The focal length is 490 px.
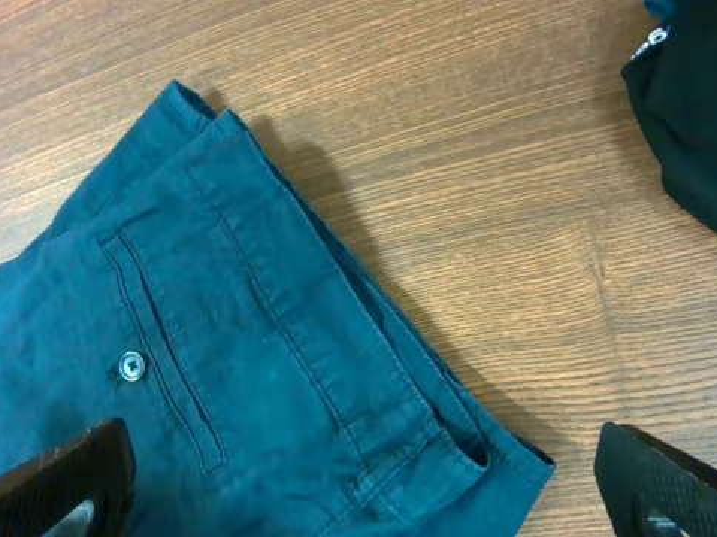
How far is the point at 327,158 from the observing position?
27.2cm

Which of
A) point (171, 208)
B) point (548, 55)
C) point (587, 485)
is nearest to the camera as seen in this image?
point (587, 485)

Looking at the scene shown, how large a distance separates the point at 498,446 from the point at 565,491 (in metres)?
0.037

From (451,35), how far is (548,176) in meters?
0.096

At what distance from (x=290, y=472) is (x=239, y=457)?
2.7 cm

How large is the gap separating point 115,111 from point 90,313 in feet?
0.457

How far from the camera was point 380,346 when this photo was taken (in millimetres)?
229

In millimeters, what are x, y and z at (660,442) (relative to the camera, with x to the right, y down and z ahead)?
(51, 29, 79)

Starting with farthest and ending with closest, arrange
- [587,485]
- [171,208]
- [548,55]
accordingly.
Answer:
[171,208] > [548,55] > [587,485]

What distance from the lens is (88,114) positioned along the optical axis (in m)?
0.330

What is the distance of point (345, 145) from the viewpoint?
270 mm

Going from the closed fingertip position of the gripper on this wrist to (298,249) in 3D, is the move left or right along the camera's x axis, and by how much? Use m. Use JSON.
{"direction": "left", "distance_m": 0.033}

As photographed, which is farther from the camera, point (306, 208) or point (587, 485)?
point (306, 208)

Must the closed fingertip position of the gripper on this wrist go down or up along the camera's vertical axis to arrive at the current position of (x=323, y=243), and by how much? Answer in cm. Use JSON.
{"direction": "up", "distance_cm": 4.7}

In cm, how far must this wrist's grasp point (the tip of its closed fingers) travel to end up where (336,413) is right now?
13.8

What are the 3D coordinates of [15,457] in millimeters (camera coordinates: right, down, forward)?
(-193, 107, 278)

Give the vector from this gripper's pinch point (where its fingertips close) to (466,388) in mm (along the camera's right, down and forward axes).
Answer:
(49, 23, 137)

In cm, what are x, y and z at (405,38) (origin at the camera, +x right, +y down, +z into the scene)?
(2.6, -12.9, 26.9)

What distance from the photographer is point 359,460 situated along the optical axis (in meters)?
0.222

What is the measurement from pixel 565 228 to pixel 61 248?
0.276 m

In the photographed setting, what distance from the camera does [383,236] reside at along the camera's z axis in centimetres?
25.6

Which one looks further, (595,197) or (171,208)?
(171,208)

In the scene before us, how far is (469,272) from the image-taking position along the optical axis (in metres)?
0.240

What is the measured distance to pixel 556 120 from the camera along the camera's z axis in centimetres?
23.8

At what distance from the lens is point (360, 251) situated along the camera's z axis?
0.259 m

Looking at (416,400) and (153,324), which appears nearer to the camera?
(416,400)

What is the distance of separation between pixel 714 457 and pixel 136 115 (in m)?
0.365
